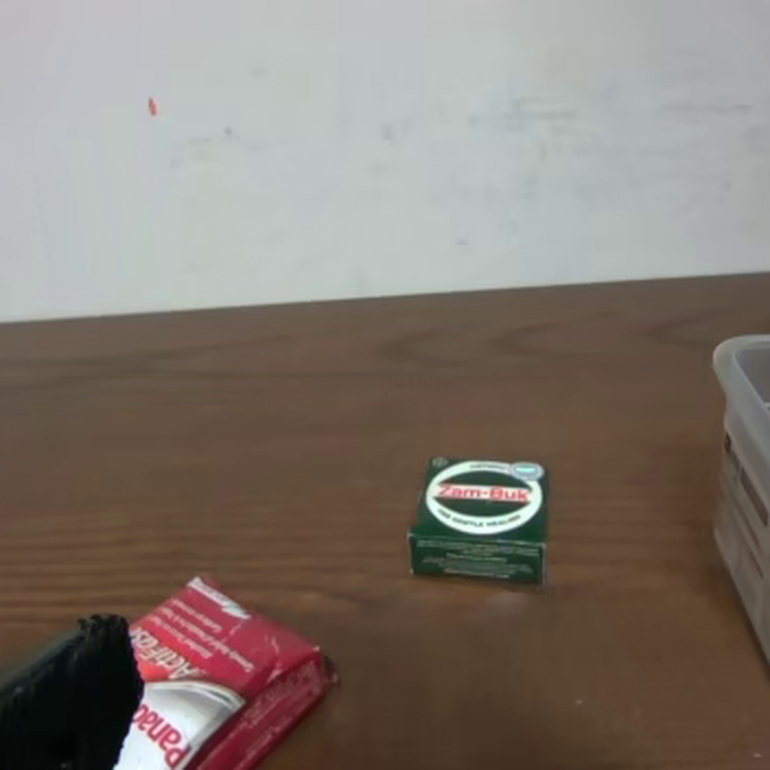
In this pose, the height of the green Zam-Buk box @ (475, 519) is 0.029 m.
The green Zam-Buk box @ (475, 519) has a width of 0.058 m.
